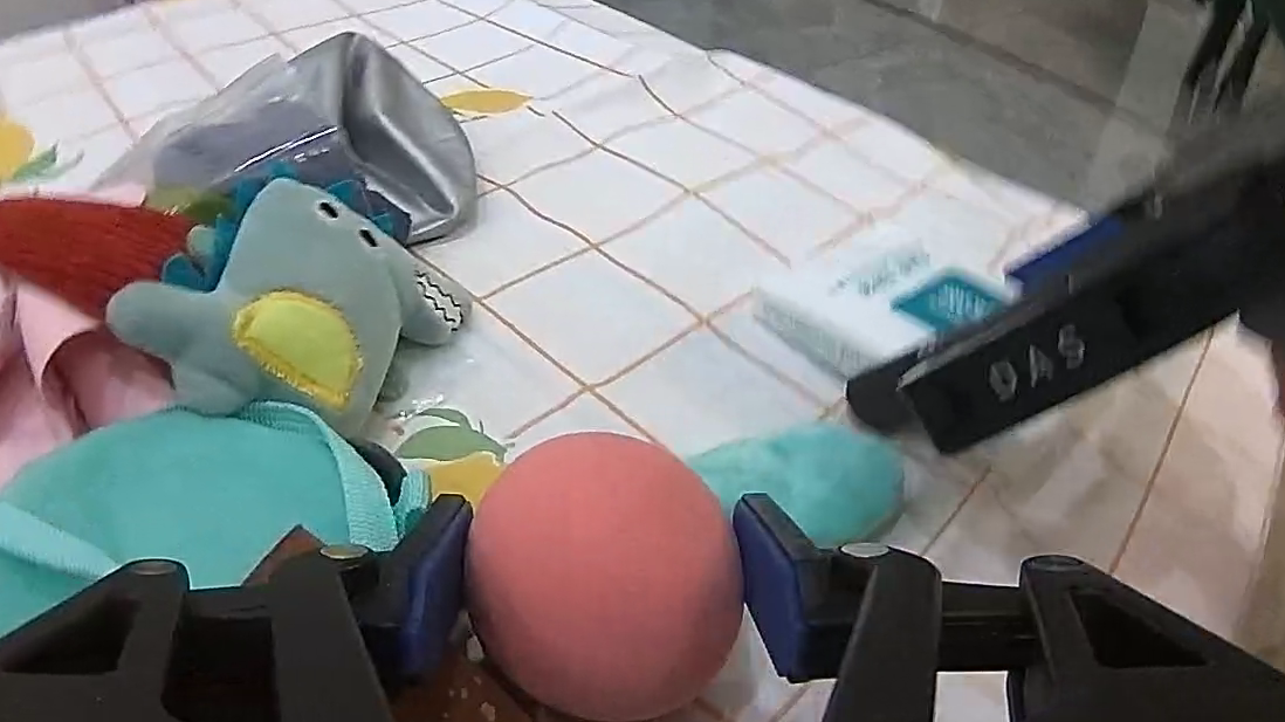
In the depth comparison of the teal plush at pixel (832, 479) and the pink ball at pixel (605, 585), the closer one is the pink ball.
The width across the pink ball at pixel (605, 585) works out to 4 cm.
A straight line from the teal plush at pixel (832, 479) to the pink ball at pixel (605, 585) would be 9 cm long.
